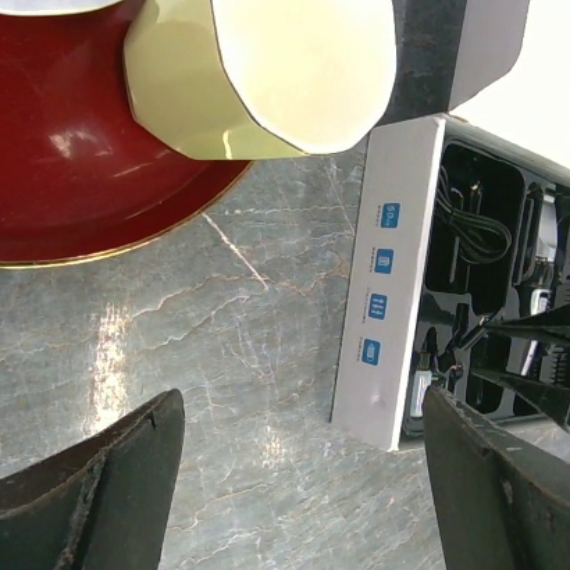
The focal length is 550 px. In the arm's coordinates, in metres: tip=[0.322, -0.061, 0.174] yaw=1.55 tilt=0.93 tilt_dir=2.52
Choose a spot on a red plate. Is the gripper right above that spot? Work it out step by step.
Red plate: pixel (2, 149)
Spot straight below the gripper: (113, 325)
Offset right in the image ~ -0.046 m
Offset up in the image ~ 0.083 m
Image right, in the arm's axes = (cos(yaw), sin(yaw)) = (cos(1.55), sin(1.55)) = (0.021, 1.000)
Image up, in the arm's axes = (-sin(yaw), cos(yaw)) = (-1.000, 0.021)
Move = offset right * image right + offset up * image up = -0.046 * (0.021, 1.000) + 0.083 * (-1.000, 0.021) = (-0.084, -0.044) m
Goal = tip + move = (0.322, -0.061) + (-0.084, -0.044) = (0.238, -0.105) m
Length of the move = sqrt((-0.084)**2 + (-0.044)**2) = 0.095 m
Lined up (within 0.02 m)? 0.095 >= 0.02, so no
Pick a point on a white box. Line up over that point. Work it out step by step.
White box: pixel (515, 107)
Spot straight below the gripper: (113, 325)
Offset right in the image ~ 0.249 m
Offset up in the image ~ 0.130 m
Image right, in the arm's axes = (cos(yaw), sin(yaw)) = (cos(1.55), sin(1.55)) = (0.021, 1.000)
Image up, in the arm's axes = (-sin(yaw), cos(yaw)) = (-1.000, 0.021)
Move = offset right * image right + offset up * image up = 0.249 * (0.021, 1.000) + 0.130 * (-1.000, 0.021) = (-0.125, 0.252) m
Goal = tip + move = (0.322, -0.061) + (-0.125, 0.252) = (0.197, 0.191) m
Length of the move = sqrt((-0.125)**2 + 0.252**2) = 0.281 m
Lined up before the move (within 0.02 m)? 0.281 >= 0.02, so no
